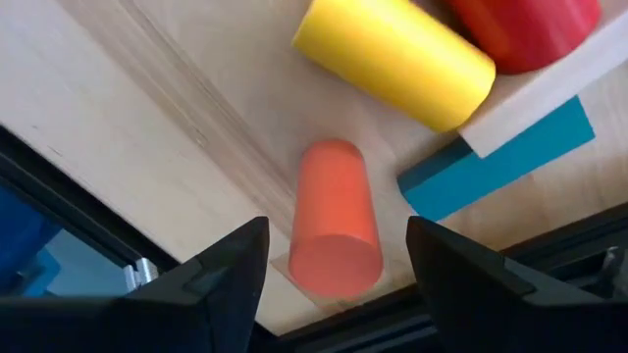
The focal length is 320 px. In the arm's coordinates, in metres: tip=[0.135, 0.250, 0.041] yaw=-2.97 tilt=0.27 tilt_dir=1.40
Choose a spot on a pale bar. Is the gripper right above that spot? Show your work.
Pale bar: at (549, 88)
Spot straight below the gripper: (343, 229)
Error right in the picture ≈ 0.059 m
Error up in the picture ≈ 0.046 m
Picture right, in the arm's axes = (cos(yaw), sin(yaw)) = (cos(-2.97), sin(-2.97)) = (-0.985, -0.171)
Picture up, in the arm's axes = (-sin(yaw), cos(yaw)) = (0.171, -0.985)
Move = error right * picture right + error up * picture up = 0.059 * (-0.985, -0.171) + 0.046 * (0.171, -0.985) = (-0.050, -0.055) m
Target = tip + move = (0.135, 0.250) + (-0.050, -0.055) = (0.085, 0.195) m
Length of the move = sqrt((-0.050)^2 + (-0.055)^2) = 0.074 m
Lined up (within 0.02 m)? 0.074 >= 0.02, so no
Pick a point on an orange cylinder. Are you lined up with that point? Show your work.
Orange cylinder: at (334, 221)
Spot straight below the gripper: (343, 229)
Error right in the picture ≈ -0.003 m
Error up in the picture ≈ 0.013 m
Picture right, in the arm's axes = (cos(yaw), sin(yaw)) = (cos(-2.97), sin(-2.97)) = (-0.985, -0.171)
Picture up, in the arm's axes = (-sin(yaw), cos(yaw)) = (0.171, -0.985)
Move = error right * picture right + error up * picture up = -0.003 * (-0.985, -0.171) + 0.013 * (0.171, -0.985) = (0.005, -0.012) m
Target = tip + move = (0.135, 0.250) + (0.005, -0.012) = (0.140, 0.238) m
Length of the move = sqrt(0.005^2 + (-0.012)^2) = 0.013 m
Lined up (within 0.02 m)? 0.013 < 0.02, so yes
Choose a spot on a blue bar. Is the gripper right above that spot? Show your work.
Blue bar: at (500, 161)
Spot straight below the gripper: (343, 229)
Error right in the picture ≈ 0.059 m
Error up in the picture ≈ 0.012 m
Picture right, in the arm's axes = (cos(yaw), sin(yaw)) = (cos(-2.97), sin(-2.97)) = (-0.985, -0.171)
Picture up, in the arm's axes = (-sin(yaw), cos(yaw)) = (0.171, -0.985)
Move = error right * picture right + error up * picture up = 0.059 * (-0.985, -0.171) + 0.012 * (0.171, -0.985) = (-0.056, -0.022) m
Target = tip + move = (0.135, 0.250) + (-0.056, -0.022) = (0.079, 0.228) m
Length of the move = sqrt((-0.056)^2 + (-0.022)^2) = 0.060 m
Lined up (within 0.02 m)? 0.060 >= 0.02, so no
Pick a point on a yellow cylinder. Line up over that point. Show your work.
Yellow cylinder: at (398, 49)
Spot straight below the gripper: (343, 229)
Error right in the picture ≈ 0.012 m
Error up in the picture ≈ 0.056 m
Picture right, in the arm's axes = (cos(yaw), sin(yaw)) = (cos(-2.97), sin(-2.97)) = (-0.985, -0.171)
Picture up, in the arm's axes = (-sin(yaw), cos(yaw)) = (0.171, -0.985)
Move = error right * picture right + error up * picture up = 0.012 * (-0.985, -0.171) + 0.056 * (0.171, -0.985) = (-0.002, -0.057) m
Target = tip + move = (0.135, 0.250) + (-0.002, -0.057) = (0.133, 0.193) m
Length of the move = sqrt((-0.002)^2 + (-0.057)^2) = 0.057 m
Lined up already (within 0.02 m)? 0.057 >= 0.02, so no
